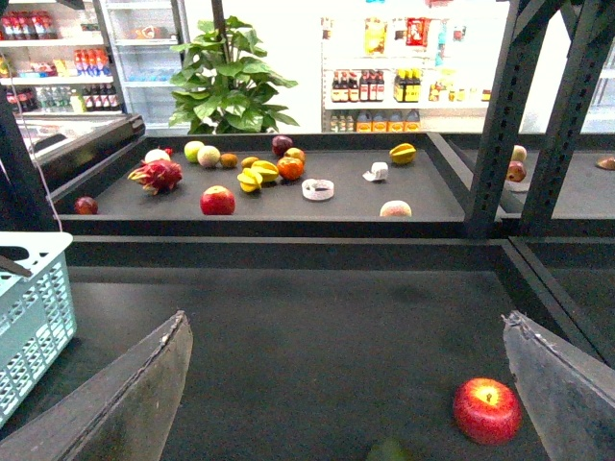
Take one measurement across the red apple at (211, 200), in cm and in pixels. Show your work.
Physical size: about 9.0 cm
Edge pixels: (200, 200), (234, 200)
Apparent size = 234 - 200 = 34 px
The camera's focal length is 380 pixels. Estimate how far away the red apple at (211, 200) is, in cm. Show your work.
Depth = focal length * physical size / apparent size = 380 * 9.0 / 34 = 100.6 cm
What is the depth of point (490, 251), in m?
0.80
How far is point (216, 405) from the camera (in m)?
0.55
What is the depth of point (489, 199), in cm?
78.4
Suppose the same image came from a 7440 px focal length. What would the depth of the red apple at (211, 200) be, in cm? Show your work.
Depth = focal length * physical size / apparent size = 7440 * 9.0 / 34 = 1969.4 cm
